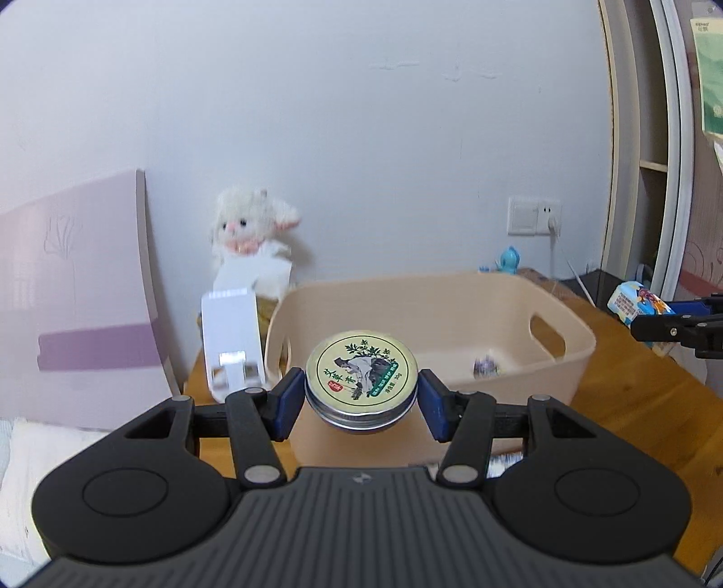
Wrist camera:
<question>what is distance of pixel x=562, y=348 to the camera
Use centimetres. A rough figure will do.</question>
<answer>46 centimetres</answer>
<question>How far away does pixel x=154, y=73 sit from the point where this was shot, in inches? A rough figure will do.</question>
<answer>18 inches</answer>
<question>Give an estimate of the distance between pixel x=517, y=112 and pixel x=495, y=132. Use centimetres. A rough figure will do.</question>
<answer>9 centimetres</answer>
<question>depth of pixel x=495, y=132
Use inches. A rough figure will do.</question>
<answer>26 inches</answer>
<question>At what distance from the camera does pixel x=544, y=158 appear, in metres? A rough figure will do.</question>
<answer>0.70 metres</answer>
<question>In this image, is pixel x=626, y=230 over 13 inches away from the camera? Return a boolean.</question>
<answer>true</answer>
